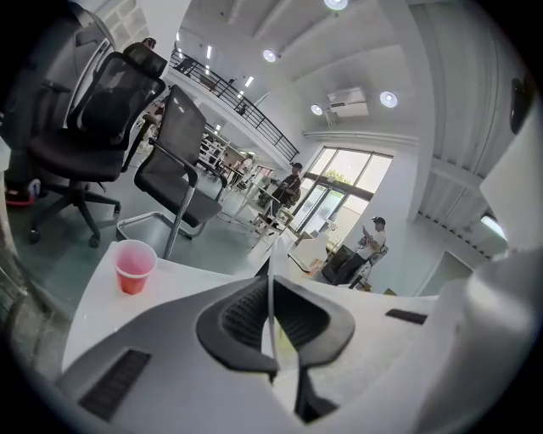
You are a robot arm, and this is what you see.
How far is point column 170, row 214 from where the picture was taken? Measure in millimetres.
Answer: 1157
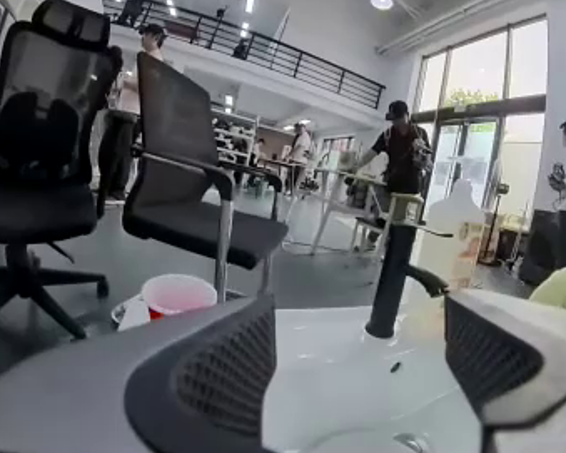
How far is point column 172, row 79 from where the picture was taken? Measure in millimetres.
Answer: 875
